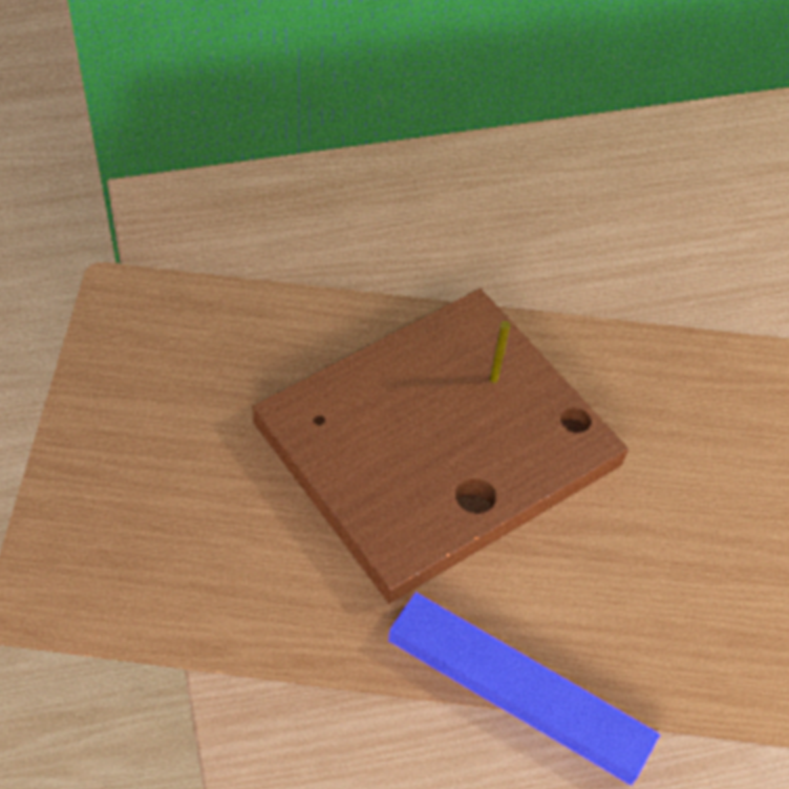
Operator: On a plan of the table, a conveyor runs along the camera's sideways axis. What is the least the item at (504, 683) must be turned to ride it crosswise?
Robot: 63 degrees
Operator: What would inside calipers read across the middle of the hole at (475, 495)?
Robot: 1.0 inches
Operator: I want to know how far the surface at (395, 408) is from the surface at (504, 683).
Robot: 8.0 inches
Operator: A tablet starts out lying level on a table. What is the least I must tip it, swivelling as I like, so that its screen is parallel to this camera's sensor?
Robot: 36 degrees
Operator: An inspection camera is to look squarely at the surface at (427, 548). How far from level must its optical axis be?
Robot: 90 degrees
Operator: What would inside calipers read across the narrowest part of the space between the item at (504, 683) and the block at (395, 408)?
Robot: 0.3 inches
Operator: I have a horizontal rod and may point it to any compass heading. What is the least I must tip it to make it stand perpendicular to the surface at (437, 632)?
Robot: 90 degrees
